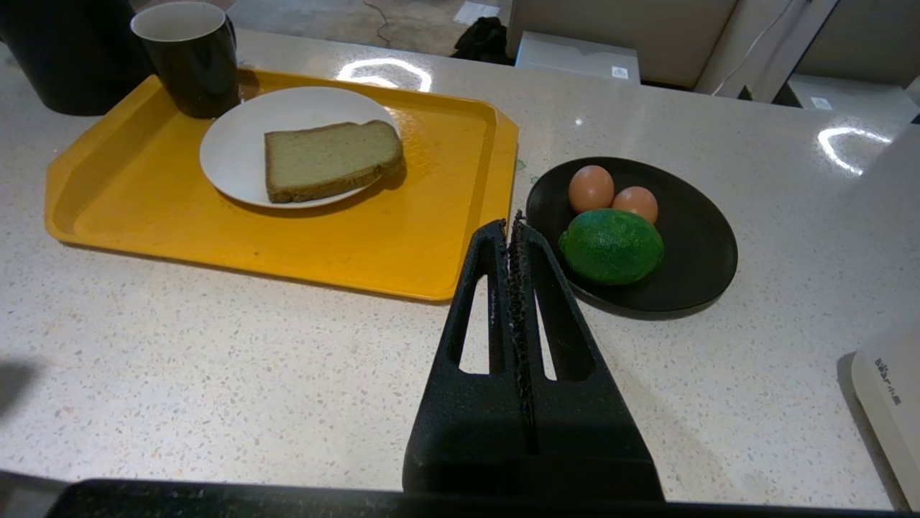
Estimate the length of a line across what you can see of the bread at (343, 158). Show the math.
Physical span ≈ 13.3 cm
Edge pixels: (265, 169), (403, 151)
Apparent span = sqrt((403 - 265)^2 + (169 - 151)^2) = 139 px
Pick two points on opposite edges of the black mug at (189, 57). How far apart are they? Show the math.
Physical span ≈ 9.1 cm
Edge pixels: (158, 76), (233, 32)
Apparent span = sqrt((233 - 158)^2 + (76 - 32)^2) = 87 px
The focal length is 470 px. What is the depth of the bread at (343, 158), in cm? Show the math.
Distance = focal length * physical span / apparent span = 470 * 13.3 / 139 = 45.0 cm
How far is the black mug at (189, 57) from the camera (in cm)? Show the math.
Distance = focal length * physical span / apparent span = 470 * 9.1 / 87 = 49.2 cm
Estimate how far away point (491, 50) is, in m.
2.181
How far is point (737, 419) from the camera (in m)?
0.350
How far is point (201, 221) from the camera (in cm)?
43.5
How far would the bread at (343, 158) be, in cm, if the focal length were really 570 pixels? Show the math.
Distance = focal length * physical span / apparent span = 570 * 13.3 / 139 = 54.5 cm
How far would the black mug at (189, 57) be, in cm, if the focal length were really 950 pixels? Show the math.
Distance = focal length * physical span / apparent span = 950 * 9.1 / 87 = 99.4 cm
